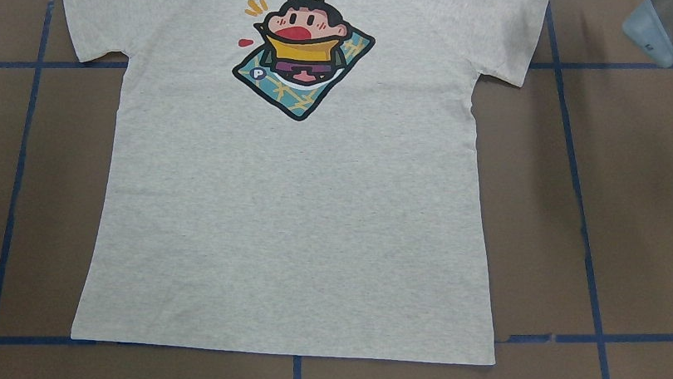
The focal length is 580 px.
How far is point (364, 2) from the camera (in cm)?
93.8
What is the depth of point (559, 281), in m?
0.79
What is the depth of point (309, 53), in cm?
90.3
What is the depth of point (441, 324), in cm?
76.3
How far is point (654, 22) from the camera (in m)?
0.64
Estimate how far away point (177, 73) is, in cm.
89.0
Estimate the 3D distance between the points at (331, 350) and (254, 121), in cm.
33.7
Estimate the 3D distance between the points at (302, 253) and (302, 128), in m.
0.18
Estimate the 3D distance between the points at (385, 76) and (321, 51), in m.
0.11
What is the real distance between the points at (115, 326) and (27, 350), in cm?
11.5
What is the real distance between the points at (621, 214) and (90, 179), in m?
0.76
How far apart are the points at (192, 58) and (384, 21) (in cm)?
30.9
